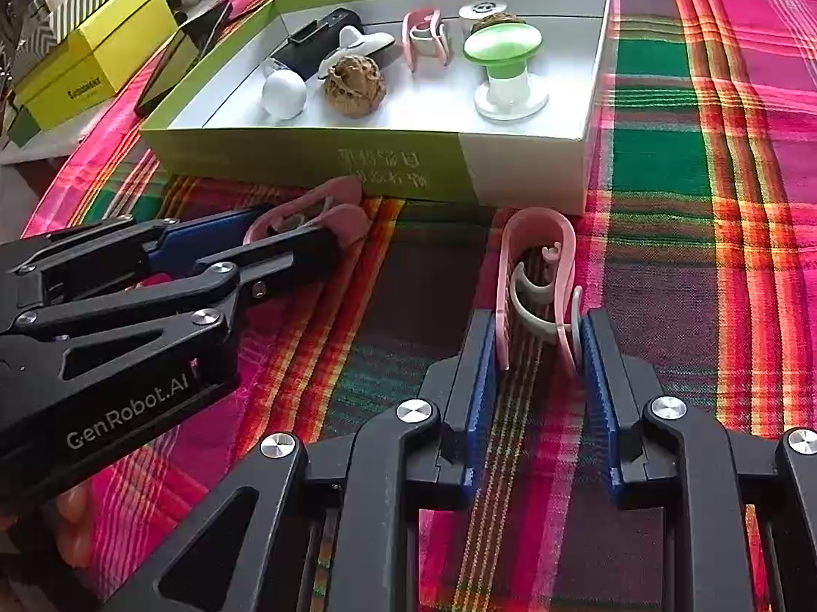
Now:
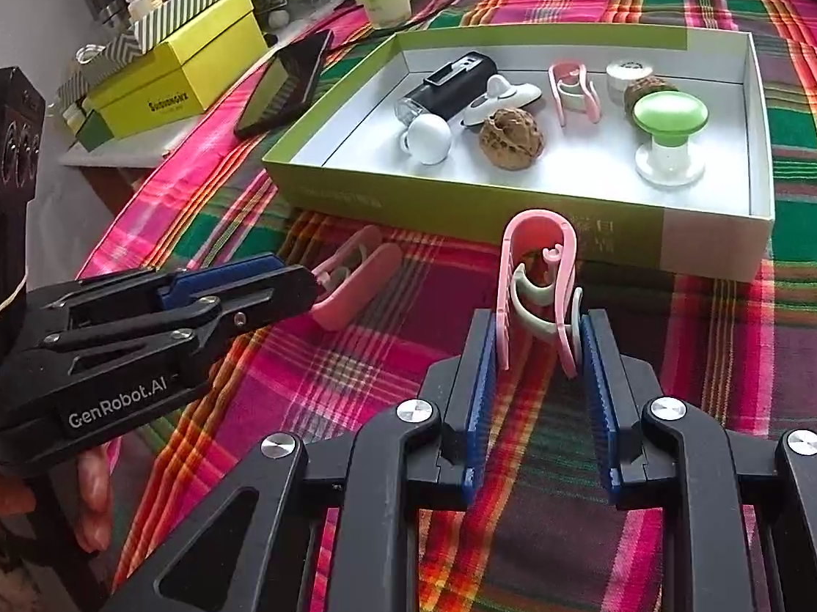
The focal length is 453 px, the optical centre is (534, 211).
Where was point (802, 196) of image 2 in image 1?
[659, 123]
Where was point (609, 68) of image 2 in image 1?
[463, 10]
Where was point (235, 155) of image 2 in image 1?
[133, 132]
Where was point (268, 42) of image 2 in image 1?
[178, 21]
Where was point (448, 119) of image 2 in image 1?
[307, 75]
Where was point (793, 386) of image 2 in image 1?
[623, 330]
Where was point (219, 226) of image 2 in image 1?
[115, 199]
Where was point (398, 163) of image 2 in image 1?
[260, 123]
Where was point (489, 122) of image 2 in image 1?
[331, 71]
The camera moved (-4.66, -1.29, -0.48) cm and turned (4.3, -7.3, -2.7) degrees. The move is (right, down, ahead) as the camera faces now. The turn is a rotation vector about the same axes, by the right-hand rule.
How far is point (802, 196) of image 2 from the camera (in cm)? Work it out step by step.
Match in image 1: (659, 123)
Lens distortion: too large to triangulate
Depth by eye ≈ 18.0 cm
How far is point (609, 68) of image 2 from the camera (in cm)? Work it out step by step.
Match in image 1: (463, 10)
Lens distortion: too large to triangulate
Depth by eye ≈ 24.0 cm
